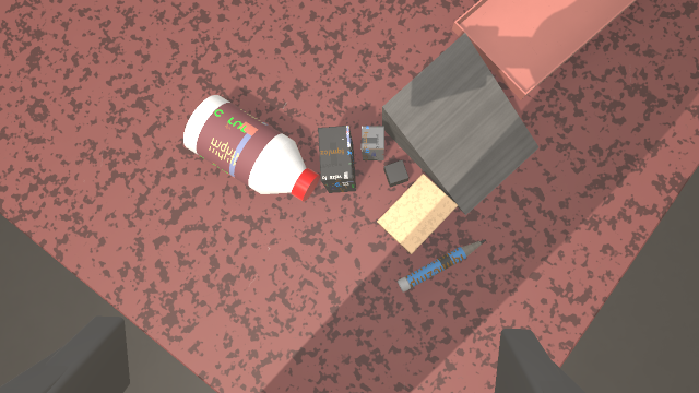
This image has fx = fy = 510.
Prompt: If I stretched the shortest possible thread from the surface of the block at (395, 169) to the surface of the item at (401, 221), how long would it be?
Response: 6 mm.

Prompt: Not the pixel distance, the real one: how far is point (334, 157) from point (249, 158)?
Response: 81 mm.

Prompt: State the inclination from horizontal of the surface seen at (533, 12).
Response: 0 degrees.

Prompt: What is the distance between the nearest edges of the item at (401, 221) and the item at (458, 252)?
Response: 16 mm.

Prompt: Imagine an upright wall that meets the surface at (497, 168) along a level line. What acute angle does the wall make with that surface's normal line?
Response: 30 degrees.

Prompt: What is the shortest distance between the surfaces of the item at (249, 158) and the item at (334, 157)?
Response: 5 mm.

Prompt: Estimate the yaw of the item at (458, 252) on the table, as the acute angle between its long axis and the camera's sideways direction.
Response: 28 degrees.

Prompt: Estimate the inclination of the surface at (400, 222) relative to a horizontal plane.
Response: 0 degrees.

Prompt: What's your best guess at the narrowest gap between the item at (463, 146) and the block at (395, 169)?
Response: 11 mm.

